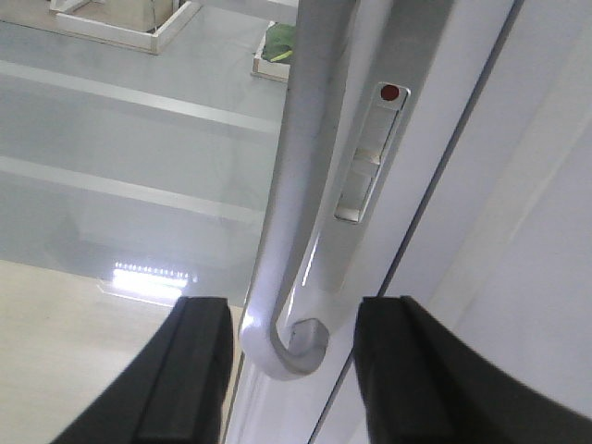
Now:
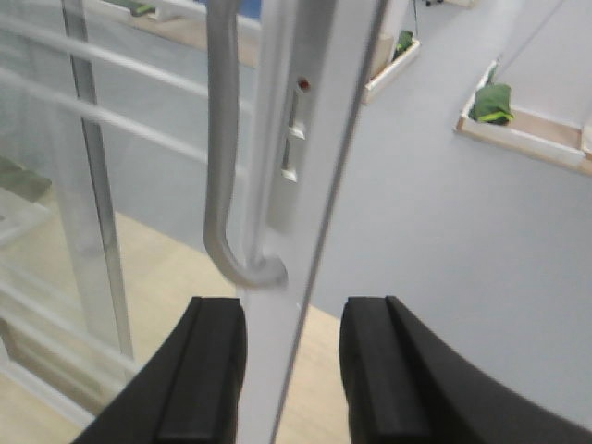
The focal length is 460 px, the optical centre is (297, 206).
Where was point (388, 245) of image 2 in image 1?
[192, 200]
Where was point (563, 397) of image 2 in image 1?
hidden
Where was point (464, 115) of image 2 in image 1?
[258, 56]
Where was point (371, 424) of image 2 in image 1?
on the gripper
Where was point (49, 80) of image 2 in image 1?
out of view
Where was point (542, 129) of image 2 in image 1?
hidden
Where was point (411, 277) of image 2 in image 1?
[219, 227]
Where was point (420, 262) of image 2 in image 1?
[227, 210]
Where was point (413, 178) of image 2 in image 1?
[213, 127]
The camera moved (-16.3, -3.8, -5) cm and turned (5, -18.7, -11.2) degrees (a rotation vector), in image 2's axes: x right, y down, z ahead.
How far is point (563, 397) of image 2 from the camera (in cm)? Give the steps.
Same point in image 1: hidden, so can't triangulate
Depth by eye: about 123.1 cm
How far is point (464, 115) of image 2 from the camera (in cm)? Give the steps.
Same point in image 1: (258, 56)
Lens distortion: small
Without the rotation = (258, 56) rotated by (-5, 18.7, 11.2) degrees = (436, 105)
Parallax in x = 436 - 464 = -28 px
Pixels from centre = 436 - 297 = 139 px
Depth = (focal length * move right - pixels from centre * move ahead) / parallax = (460 * (-16.3) - 139 * (-5)) / (-28) = (-7498 - (-695)) / (-28) = -6803 / (-28) = 243.0 cm
